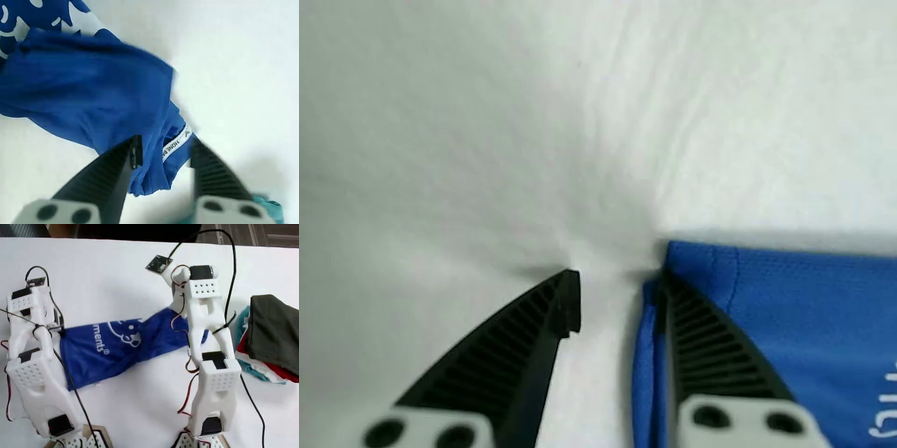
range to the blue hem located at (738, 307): 12.9 cm
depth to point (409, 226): 11.9 cm
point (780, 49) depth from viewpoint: 9.9 cm
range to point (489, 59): 10.0 cm
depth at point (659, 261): 12.7 cm
